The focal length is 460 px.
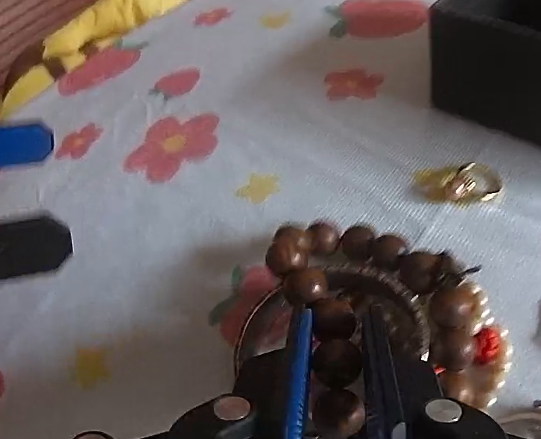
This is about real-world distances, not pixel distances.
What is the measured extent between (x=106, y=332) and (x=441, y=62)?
0.188 metres

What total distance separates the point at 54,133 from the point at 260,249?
194mm

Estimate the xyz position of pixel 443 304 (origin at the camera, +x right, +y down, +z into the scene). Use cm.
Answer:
(5.1, 2.6, 12.9)

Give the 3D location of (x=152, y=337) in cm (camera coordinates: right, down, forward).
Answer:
(-4.5, 4.4, 16.6)

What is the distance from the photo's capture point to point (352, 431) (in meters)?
0.113

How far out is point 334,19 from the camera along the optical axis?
31.0cm

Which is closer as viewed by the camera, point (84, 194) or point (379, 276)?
point (379, 276)

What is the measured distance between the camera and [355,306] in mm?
137

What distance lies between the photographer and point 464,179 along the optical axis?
0.180m

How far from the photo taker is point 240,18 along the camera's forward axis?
346mm

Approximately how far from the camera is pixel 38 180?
0.838 ft

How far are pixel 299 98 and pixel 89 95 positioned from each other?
0.548ft

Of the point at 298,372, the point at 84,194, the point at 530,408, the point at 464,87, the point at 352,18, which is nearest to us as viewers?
the point at 298,372

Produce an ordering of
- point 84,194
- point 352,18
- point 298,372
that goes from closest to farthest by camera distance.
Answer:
point 298,372 → point 84,194 → point 352,18

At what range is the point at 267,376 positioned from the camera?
9.2 centimetres

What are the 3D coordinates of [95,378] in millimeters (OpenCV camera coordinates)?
(-68, 60, 159)

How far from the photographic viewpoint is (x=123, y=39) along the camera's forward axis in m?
0.376

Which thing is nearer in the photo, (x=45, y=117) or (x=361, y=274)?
(x=361, y=274)

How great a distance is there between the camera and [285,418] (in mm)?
79

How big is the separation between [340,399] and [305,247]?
5.3 cm

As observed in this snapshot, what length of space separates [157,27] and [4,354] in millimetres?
304

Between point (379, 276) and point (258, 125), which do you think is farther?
point (258, 125)

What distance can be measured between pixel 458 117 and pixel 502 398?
14.2 cm
